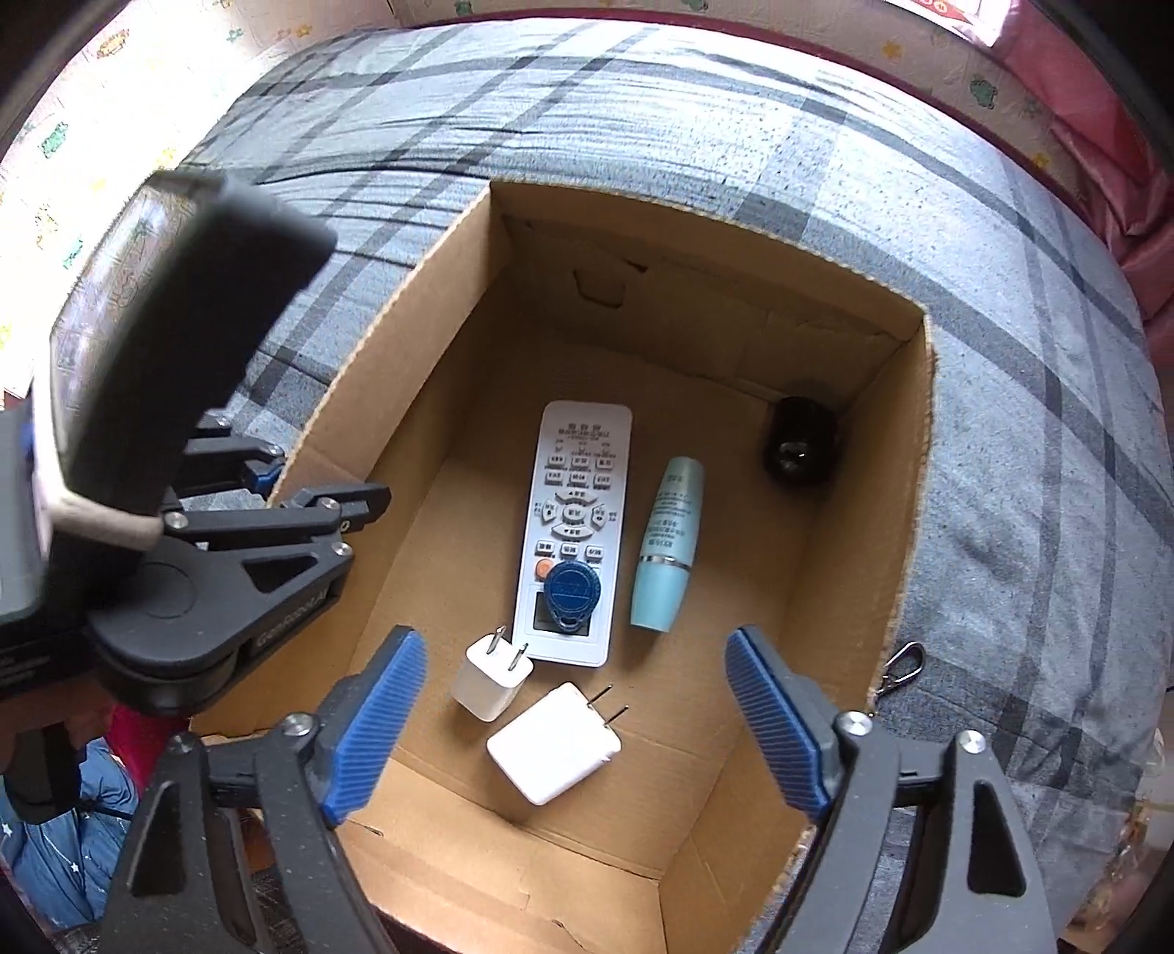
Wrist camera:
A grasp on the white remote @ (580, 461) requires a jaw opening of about 5 centimetres.
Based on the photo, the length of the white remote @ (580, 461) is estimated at 13 centimetres.
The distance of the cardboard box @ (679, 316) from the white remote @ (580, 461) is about 9 centimetres.
